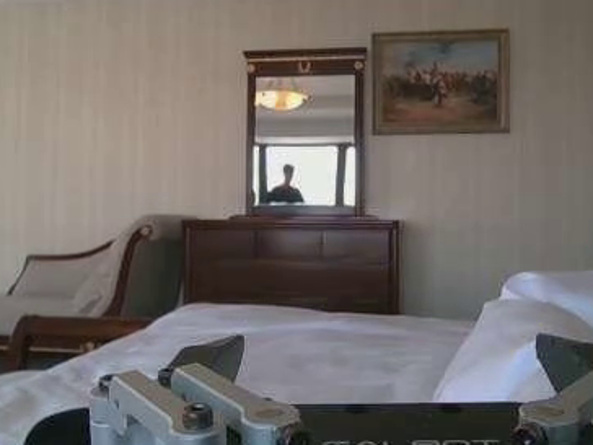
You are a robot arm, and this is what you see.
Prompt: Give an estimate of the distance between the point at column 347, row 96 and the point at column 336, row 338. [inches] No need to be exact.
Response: 101 inches

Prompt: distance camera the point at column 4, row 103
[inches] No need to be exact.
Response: 166 inches

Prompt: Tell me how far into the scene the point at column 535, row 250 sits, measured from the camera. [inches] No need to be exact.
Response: 141 inches

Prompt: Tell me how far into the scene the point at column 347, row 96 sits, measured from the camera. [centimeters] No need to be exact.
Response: 375 centimeters

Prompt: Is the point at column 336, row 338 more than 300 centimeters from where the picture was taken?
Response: no

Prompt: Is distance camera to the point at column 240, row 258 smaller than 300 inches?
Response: yes

